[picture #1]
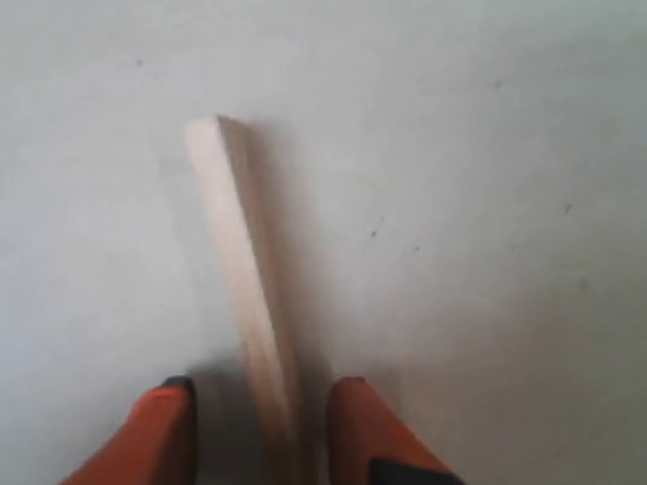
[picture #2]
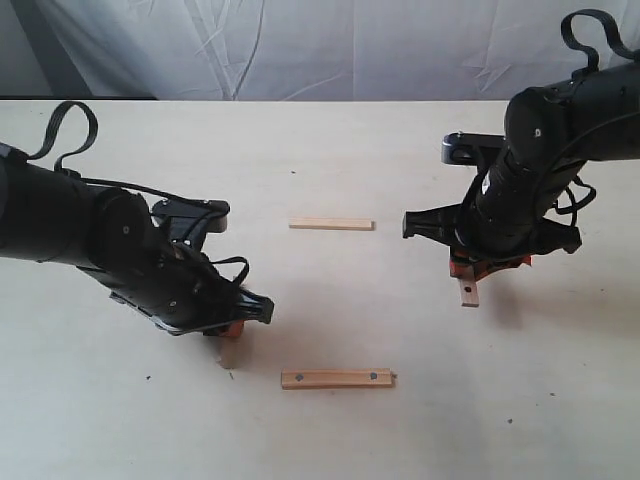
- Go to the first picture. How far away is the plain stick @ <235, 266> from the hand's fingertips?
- 32 mm.
